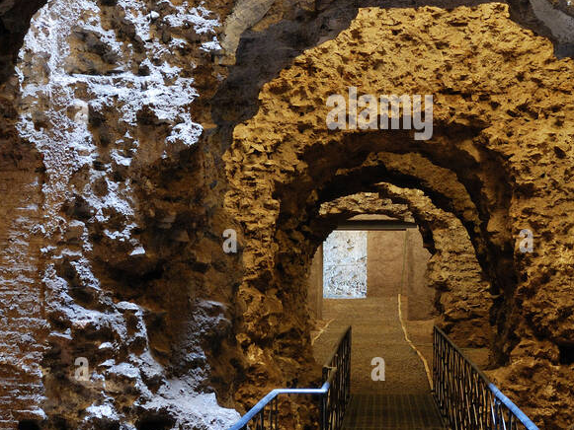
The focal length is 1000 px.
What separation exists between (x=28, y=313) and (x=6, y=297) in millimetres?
162

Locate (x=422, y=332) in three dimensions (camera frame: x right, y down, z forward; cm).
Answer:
(278, 242, 2048)

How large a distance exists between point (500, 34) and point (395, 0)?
2.19 metres

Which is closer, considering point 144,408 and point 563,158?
point 144,408

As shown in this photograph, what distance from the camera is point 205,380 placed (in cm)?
648

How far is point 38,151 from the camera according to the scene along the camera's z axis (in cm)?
631

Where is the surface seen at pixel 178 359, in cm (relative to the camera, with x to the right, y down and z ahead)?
(-68, 91, 648)

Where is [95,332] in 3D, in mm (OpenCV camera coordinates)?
(-1145, 706, 6201)

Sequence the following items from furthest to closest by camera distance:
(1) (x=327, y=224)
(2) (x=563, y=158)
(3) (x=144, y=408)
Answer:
(1) (x=327, y=224)
(2) (x=563, y=158)
(3) (x=144, y=408)

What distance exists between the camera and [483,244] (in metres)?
12.4

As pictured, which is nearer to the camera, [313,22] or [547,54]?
[313,22]

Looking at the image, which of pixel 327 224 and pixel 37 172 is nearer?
pixel 37 172

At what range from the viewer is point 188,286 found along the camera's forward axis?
6643 mm

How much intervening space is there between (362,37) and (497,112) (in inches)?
59.5

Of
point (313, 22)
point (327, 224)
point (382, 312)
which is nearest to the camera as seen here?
point (313, 22)

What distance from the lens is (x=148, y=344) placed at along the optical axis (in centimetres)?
634

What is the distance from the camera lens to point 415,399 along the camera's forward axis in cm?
1423

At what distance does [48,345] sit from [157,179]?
3.88 ft

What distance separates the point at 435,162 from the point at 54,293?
611 centimetres

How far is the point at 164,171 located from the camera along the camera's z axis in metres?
6.38

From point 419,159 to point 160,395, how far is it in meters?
7.72

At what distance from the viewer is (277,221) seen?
10.4 m

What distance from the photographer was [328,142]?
32.1ft
